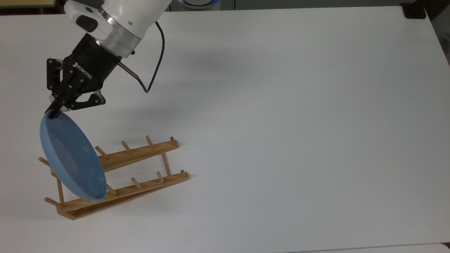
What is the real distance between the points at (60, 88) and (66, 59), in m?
0.054
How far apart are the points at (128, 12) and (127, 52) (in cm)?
7.3
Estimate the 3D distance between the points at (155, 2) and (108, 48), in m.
0.116
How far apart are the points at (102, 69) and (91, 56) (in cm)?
2.8
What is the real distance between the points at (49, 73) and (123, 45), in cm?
15.5
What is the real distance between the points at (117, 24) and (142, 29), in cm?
4.5
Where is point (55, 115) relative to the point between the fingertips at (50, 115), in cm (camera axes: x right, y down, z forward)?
1.2, -0.1, -0.8
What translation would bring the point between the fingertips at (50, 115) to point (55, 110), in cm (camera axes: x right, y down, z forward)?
1.7, -0.9, -1.3
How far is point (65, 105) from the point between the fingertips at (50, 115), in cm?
4.5
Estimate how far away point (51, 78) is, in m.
0.587
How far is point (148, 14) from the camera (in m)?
0.551
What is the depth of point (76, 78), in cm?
58.6
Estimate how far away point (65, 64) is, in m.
0.584
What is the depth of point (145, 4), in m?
0.536
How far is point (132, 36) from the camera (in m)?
0.558
